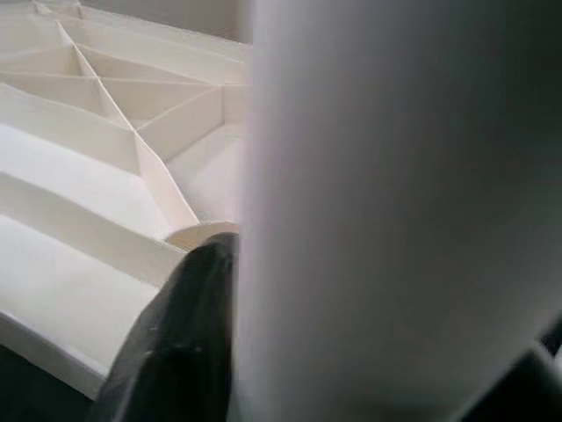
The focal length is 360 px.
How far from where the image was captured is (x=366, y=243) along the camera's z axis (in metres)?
0.052

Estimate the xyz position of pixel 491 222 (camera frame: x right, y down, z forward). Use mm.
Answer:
(29, 2, 49)

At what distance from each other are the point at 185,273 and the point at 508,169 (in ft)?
0.181

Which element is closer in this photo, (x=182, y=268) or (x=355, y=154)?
(x=355, y=154)

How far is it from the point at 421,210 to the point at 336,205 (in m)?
0.012

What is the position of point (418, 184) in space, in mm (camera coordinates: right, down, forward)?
(18, -3, 47)

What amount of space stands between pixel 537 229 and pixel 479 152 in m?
0.017

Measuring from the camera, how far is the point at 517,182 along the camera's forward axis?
0.046 metres

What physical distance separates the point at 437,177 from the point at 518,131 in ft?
0.036

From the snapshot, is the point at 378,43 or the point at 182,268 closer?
the point at 378,43

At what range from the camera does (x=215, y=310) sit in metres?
0.062

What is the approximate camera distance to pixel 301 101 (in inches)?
2.22

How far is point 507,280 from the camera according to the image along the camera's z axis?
0.184 feet

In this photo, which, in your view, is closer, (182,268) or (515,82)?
(515,82)

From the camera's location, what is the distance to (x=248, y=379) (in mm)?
64

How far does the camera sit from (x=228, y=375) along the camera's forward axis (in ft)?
0.199

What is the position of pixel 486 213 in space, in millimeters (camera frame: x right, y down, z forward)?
(28, 1, 48)

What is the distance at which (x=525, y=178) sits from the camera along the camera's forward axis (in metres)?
0.046

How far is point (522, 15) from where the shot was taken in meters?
0.041
